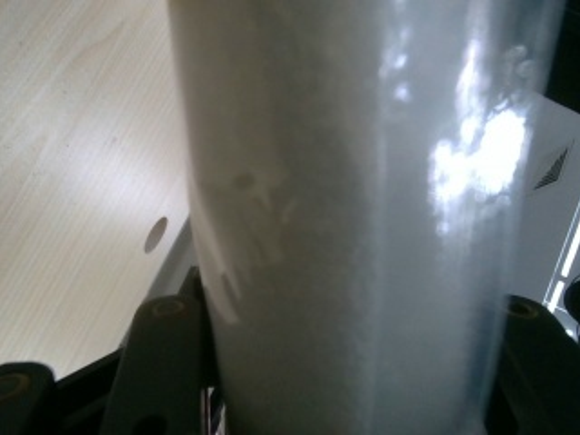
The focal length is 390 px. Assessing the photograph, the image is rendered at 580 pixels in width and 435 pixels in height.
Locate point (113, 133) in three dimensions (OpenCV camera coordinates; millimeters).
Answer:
(-130, -62, 285)

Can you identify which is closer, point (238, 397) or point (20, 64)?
point (238, 397)

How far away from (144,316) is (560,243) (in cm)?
195.3

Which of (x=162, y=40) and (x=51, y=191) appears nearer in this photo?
(x=51, y=191)

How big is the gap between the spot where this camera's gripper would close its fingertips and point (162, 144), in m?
0.300

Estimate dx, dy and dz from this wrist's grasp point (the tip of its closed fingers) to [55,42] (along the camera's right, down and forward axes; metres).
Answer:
(-0.126, -0.098, 0.084)

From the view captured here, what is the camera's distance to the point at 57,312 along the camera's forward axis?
0.328 meters

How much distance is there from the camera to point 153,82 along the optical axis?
30.7 cm

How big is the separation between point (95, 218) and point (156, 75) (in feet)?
0.412

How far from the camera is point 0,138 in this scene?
192 millimetres

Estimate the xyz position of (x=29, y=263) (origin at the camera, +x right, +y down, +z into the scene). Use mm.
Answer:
(-177, 31, 262)

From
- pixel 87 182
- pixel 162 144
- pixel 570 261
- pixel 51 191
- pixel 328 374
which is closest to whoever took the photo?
pixel 328 374

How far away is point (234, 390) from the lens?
69 mm

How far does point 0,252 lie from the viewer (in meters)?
0.229

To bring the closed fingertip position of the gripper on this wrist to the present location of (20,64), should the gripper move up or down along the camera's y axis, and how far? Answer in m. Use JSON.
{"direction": "up", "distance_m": 0.082}

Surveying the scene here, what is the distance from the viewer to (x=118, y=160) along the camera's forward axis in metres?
0.310

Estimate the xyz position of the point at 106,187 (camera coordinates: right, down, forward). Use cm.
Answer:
(-14.8, -2.4, 31.2)

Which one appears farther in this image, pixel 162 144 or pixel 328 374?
pixel 162 144

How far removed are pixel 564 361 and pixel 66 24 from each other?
242 millimetres

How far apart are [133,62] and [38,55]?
0.084 m

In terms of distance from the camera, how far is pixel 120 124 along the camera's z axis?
289mm

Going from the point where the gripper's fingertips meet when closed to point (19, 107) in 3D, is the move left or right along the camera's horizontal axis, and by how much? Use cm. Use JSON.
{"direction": "left", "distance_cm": 14.2}

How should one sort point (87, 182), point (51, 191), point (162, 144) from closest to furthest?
point (51, 191) → point (87, 182) → point (162, 144)

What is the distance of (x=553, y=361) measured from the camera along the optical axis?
64mm

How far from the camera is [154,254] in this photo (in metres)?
0.504

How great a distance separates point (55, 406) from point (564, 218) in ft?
6.474

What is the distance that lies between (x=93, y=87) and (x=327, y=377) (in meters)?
0.242
